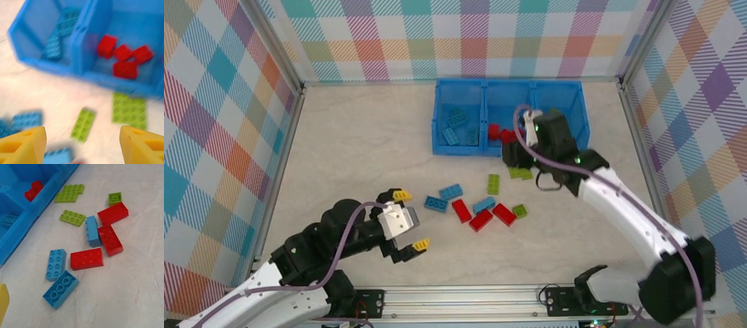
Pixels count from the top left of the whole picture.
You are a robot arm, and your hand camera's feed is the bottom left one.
Question: how far left or right do the fingers have to go to be in line with the green brick at (72, 218)
[A] right by 4.2 cm
[B] left by 4.2 cm
Answer: [B] left by 4.2 cm

Question: how far is the flat lime green plate at (69, 193) away from the gripper tips
[A] 12.3 cm
[B] 73.6 cm
[C] 40.5 cm
[D] 22.3 cm
Answer: [C] 40.5 cm

Question: how far in front of the tool tip is the green brick at (72, 218), along the approach
[A] 14.8 cm
[B] 10.2 cm
[C] 21.5 cm
[D] 31.2 cm
Answer: [D] 31.2 cm

